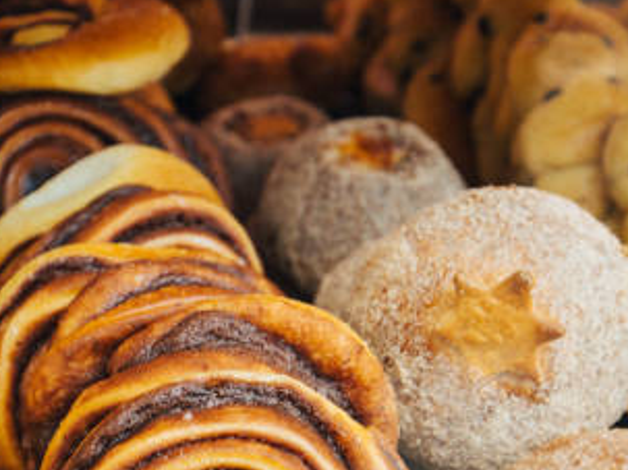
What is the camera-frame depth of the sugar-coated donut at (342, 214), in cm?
50.4
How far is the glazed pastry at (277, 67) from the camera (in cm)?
67.3
